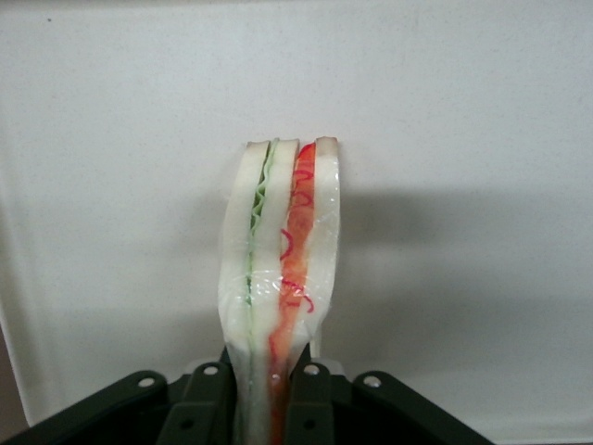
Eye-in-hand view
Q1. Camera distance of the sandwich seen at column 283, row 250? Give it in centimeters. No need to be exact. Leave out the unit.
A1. 13

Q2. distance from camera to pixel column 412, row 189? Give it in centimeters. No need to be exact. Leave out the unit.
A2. 20

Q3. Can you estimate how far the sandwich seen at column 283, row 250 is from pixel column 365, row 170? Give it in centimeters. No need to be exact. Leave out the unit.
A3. 8

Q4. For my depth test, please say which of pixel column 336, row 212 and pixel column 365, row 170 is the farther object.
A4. pixel column 365, row 170

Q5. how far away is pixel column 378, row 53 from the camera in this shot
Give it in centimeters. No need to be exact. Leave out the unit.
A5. 18

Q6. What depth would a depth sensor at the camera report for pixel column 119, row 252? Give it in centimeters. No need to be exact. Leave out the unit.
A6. 20

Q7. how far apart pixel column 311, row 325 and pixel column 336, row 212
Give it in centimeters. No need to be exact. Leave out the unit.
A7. 4

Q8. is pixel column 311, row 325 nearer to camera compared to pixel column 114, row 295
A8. yep

